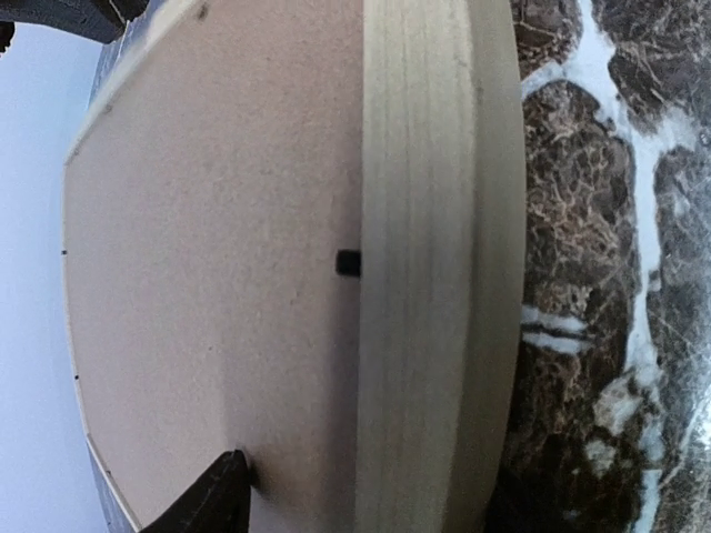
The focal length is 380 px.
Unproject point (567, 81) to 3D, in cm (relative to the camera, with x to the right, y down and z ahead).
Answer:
(5.5, -4.7, 7.7)

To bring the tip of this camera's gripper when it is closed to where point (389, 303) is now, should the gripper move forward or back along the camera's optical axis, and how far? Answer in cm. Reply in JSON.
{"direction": "back", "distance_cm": 2.2}

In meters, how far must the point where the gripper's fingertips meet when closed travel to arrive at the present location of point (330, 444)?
0.01

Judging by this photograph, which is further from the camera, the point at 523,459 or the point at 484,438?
the point at 523,459

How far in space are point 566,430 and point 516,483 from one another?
0.02m

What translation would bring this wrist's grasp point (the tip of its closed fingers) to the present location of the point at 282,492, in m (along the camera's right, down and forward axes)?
(-0.023, 0.018, 0.014)

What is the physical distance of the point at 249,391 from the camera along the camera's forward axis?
0.377ft

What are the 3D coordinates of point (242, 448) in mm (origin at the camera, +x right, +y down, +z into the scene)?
(-35, 61, 117)

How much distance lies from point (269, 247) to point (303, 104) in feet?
0.14

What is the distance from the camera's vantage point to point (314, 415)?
9.8 cm

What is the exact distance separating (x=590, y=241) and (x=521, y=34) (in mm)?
58

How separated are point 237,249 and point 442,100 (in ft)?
0.26

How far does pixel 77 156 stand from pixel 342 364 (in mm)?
336

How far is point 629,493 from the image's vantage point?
0.214 ft

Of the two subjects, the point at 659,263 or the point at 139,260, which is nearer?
the point at 659,263

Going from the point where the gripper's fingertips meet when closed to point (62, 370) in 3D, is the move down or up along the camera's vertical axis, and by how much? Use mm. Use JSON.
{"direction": "down", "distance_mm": 110}

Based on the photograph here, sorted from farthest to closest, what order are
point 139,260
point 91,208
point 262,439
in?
point 91,208 → point 139,260 → point 262,439

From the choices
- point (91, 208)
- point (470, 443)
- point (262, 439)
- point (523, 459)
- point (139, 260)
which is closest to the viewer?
point (470, 443)

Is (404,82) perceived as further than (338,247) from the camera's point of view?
No

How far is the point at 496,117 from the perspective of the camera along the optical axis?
0.204 ft

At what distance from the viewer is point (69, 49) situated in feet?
1.34

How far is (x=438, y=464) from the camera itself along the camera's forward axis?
6.1 centimetres

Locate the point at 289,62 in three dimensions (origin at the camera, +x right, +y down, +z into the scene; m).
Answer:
(-0.017, -0.061, 0.102)

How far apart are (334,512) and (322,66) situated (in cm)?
12.4

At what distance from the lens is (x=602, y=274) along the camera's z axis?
0.07 metres

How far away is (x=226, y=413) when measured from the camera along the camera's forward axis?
0.405 ft

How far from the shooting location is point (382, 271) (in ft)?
0.23
